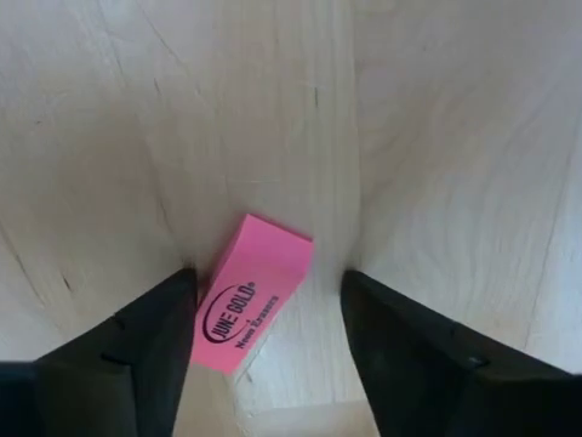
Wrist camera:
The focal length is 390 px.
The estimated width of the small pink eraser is 0.019 meters.
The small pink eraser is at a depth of 0.097 meters.
